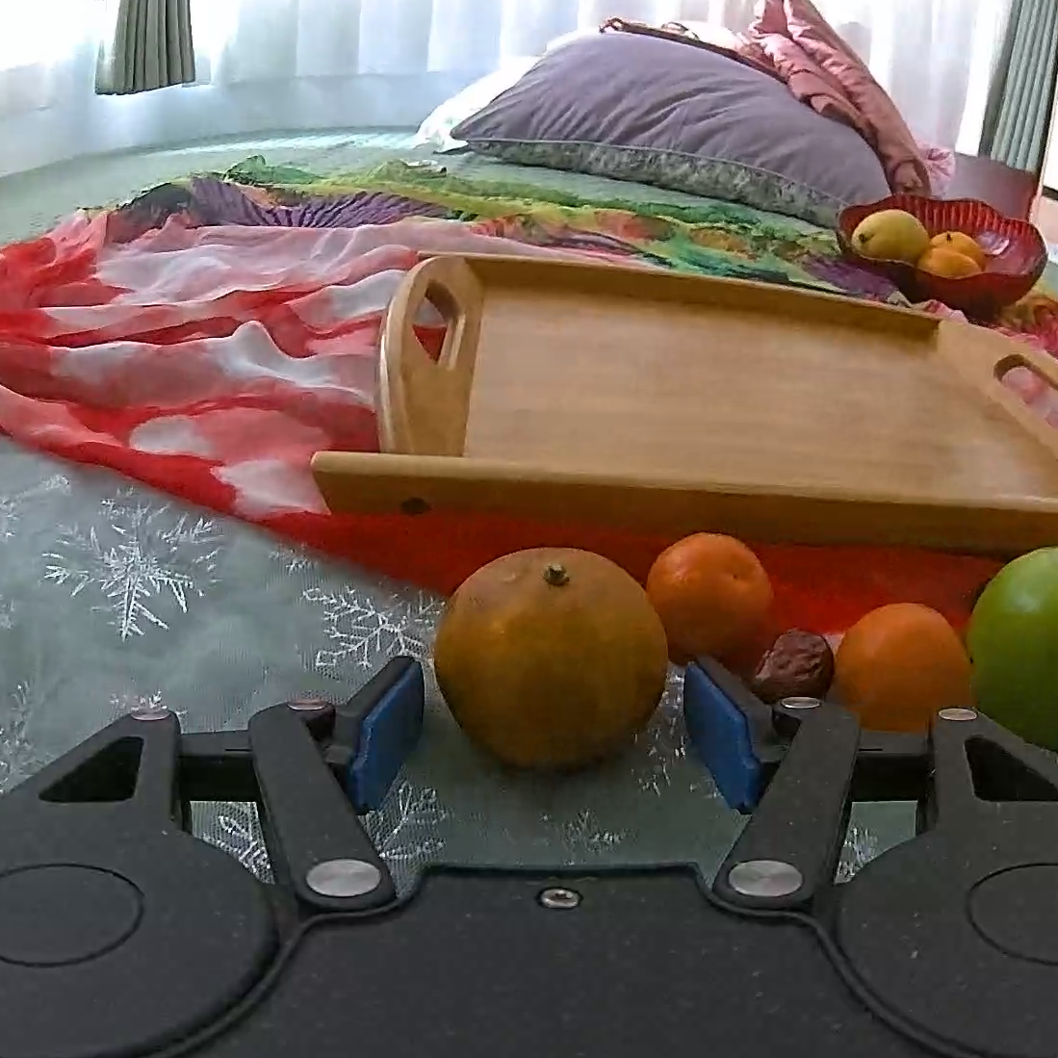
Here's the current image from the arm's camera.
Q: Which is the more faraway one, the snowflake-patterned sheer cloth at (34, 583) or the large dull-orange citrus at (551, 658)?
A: The snowflake-patterned sheer cloth
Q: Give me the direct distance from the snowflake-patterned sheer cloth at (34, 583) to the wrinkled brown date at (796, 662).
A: 0.213 metres
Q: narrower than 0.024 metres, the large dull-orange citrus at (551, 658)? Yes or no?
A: No
